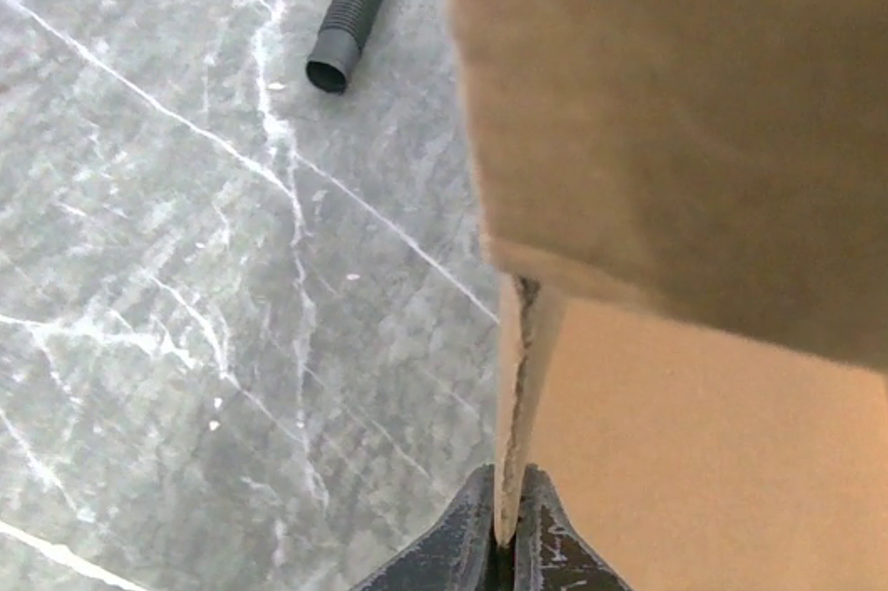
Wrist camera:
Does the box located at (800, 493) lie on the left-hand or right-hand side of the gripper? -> right
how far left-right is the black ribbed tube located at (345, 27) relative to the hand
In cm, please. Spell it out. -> left by eleven centimetres
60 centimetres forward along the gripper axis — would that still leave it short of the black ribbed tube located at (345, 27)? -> no
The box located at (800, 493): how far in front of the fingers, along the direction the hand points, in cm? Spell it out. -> eight centimetres
